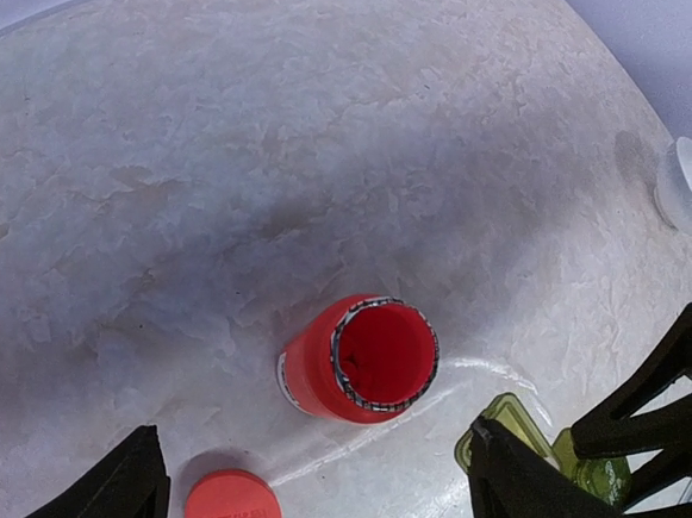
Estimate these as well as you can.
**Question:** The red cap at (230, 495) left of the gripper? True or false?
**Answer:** True.

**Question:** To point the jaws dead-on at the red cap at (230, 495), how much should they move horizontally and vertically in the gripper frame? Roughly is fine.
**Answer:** 0.04 m left, then 0.11 m down.

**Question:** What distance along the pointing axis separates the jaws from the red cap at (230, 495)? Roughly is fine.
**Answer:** 0.05 m.

